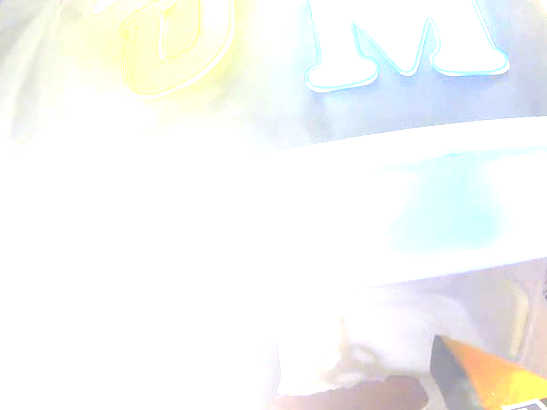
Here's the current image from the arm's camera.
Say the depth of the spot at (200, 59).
0.493 meters.
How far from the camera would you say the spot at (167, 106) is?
0.526 meters.
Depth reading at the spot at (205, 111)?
0.508 meters.
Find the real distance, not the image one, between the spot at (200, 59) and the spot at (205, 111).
0.120 meters.
